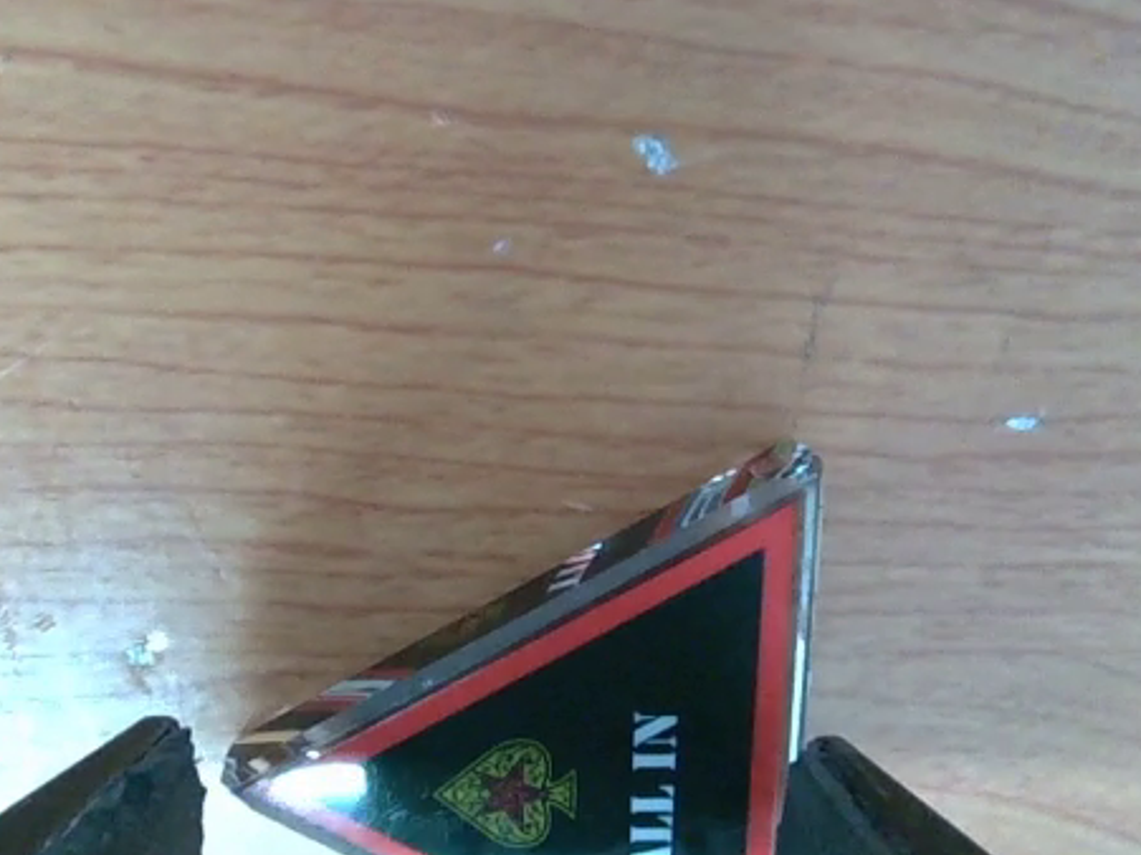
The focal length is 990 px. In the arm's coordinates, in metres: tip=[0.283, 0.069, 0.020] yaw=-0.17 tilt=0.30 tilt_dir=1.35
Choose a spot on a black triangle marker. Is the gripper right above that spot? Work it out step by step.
Black triangle marker: pixel (565, 765)
Going straight down, the gripper lands at: (502, 747)
Gap right in the picture ≈ 0.006 m
Gap up in the picture ≈ -0.002 m
Picture right, in the arm's axes = (cos(yaw), sin(yaw)) = (cos(-0.17), sin(-0.17)) = (0.986, -0.169)
Picture up, in the arm's axes = (-sin(yaw), cos(yaw)) = (0.169, 0.986)
Move = gap right * picture right + gap up * picture up = 0.006 * (0.986, -0.169) + (-0.002) * (0.169, 0.986) = (0.006, -0.003) m
Target = tip + move = (0.283, 0.069) + (0.006, -0.003) = (0.289, 0.066) m
Distance to move = sqrt(0.006^2 + (-0.003)^2) = 0.007 m
Lined up (within 0.02 m)? 0.007 < 0.02, so yes
